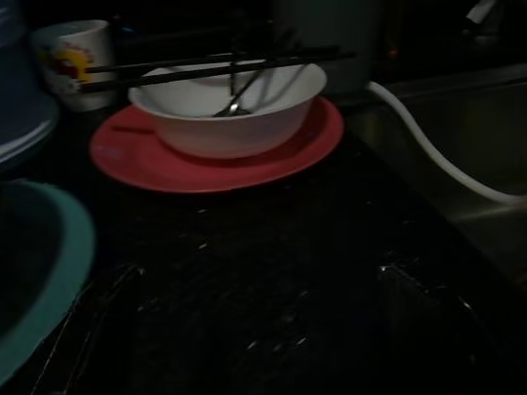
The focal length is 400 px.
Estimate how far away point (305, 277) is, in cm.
22.6
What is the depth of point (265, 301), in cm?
21.5
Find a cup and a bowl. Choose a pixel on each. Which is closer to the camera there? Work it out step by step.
Cup: at (67, 48), depth ≈ 41.2 cm
Bowl: at (182, 107), depth ≈ 36.7 cm
Compare the depths: 36.7 < 41.2
Closer to the camera: bowl
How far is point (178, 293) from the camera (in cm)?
22.4
